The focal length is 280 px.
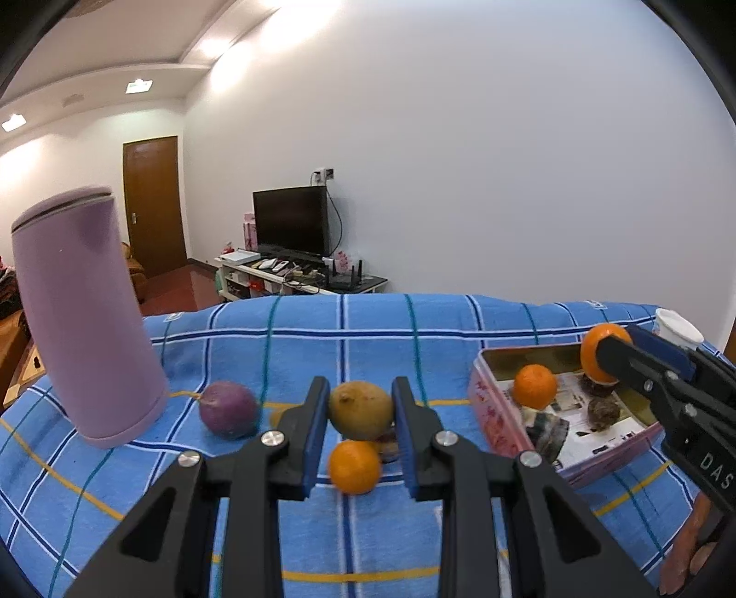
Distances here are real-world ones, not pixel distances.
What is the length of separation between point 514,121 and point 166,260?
14.151 feet

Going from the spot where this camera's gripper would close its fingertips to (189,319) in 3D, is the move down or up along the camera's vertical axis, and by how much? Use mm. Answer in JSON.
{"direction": "up", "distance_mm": 30}

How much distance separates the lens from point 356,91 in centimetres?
127.5

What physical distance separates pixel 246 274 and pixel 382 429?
2110 mm

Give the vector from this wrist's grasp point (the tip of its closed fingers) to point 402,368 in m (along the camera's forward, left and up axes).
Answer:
(0.153, -0.044, -0.020)

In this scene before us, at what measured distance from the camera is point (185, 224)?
3.424 metres

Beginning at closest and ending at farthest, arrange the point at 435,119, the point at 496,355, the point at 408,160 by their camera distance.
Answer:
the point at 496,355, the point at 435,119, the point at 408,160

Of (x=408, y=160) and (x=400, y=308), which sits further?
(x=408, y=160)

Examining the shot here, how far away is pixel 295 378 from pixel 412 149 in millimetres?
1374

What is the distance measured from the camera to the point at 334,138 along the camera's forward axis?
1492 millimetres

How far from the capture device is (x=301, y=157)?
1704 mm

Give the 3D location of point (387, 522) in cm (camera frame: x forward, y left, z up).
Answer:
(14.7, -1.8, -13.5)

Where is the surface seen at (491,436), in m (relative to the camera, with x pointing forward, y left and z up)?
(0.201, -0.110, -0.101)

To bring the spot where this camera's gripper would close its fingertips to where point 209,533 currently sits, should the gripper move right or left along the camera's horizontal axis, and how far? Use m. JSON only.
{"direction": "left", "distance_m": 0.041}

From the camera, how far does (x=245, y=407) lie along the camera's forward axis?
8.00 inches

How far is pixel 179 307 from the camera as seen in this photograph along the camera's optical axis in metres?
2.361

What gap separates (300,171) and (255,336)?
5.944 ft

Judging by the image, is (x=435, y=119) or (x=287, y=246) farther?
(x=287, y=246)

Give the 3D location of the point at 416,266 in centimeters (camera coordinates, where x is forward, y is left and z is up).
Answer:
(147.2, -30.6, 26.3)

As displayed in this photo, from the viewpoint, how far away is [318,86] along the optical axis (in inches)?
55.18

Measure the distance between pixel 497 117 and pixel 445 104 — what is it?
0.272 metres

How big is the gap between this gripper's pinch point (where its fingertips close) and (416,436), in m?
0.053

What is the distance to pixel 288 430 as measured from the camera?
8.5 cm

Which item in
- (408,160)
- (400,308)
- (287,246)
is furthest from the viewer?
(287,246)

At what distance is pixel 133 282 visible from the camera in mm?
2265

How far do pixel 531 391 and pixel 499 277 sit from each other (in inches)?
44.63

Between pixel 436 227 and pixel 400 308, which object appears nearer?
pixel 400 308
